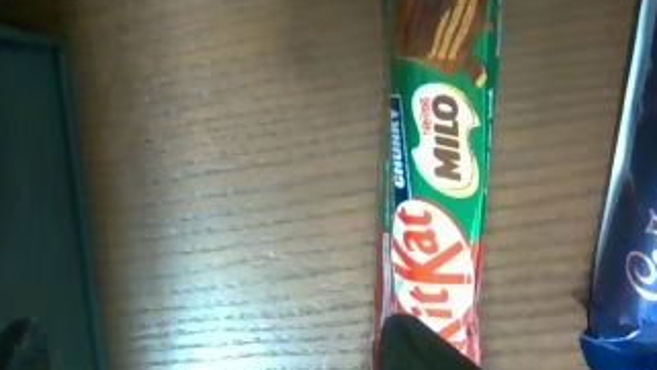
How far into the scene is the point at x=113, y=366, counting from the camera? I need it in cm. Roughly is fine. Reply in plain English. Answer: 19 centimetres or so.
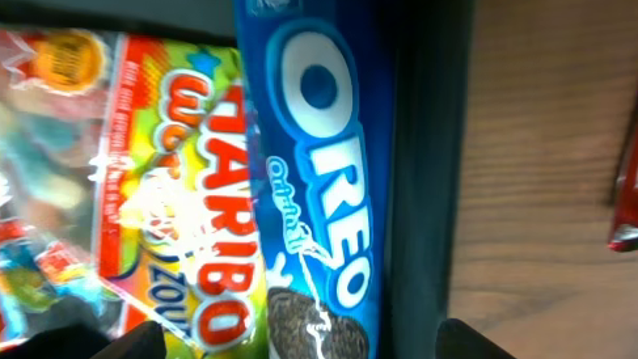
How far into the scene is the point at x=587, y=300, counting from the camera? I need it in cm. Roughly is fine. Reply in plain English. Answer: 19 centimetres or so.
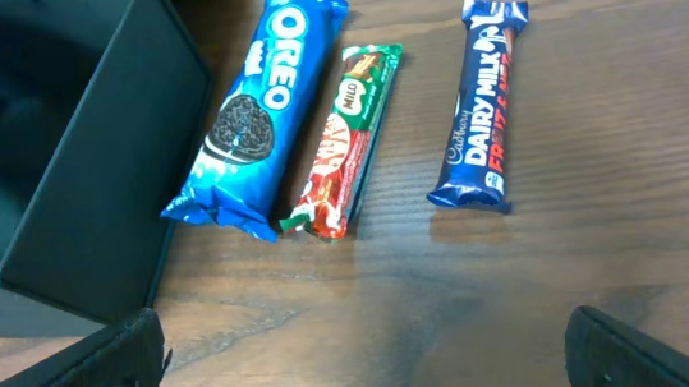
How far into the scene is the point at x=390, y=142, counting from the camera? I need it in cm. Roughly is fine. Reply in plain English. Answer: 24 centimetres or so.
